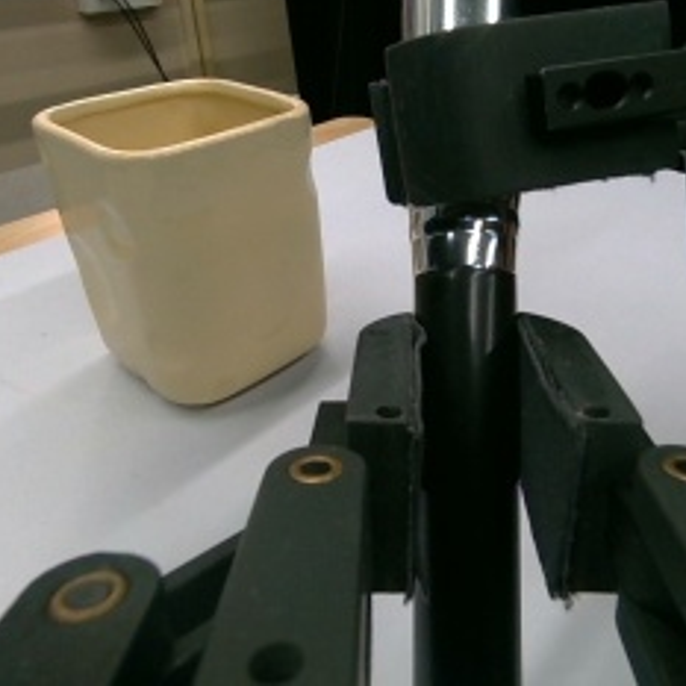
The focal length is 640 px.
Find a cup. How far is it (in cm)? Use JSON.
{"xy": [181, 231], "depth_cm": 21.3}
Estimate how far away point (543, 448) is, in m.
0.083
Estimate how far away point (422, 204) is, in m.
0.086
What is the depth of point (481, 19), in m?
0.088
